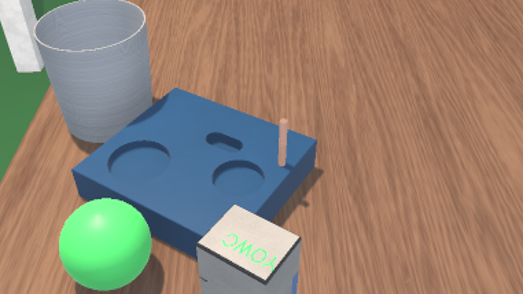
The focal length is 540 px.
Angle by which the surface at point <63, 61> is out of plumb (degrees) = 2 deg
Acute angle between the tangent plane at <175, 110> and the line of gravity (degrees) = 90 deg
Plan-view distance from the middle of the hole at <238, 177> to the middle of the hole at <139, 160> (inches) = 3 inches
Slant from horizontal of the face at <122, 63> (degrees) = 87 deg
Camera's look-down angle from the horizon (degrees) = 41 deg
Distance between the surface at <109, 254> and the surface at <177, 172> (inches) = 4 inches
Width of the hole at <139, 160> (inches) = 2 inches
